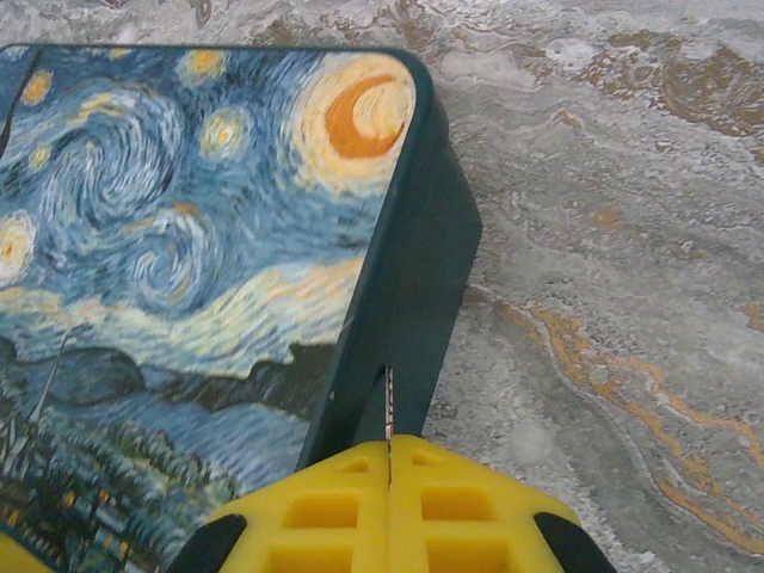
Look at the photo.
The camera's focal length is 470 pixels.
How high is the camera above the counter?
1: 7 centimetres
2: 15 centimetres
2: 15 centimetres
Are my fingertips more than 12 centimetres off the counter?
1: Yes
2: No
2: No
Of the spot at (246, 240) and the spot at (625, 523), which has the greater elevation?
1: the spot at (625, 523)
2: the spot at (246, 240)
2: the spot at (246, 240)
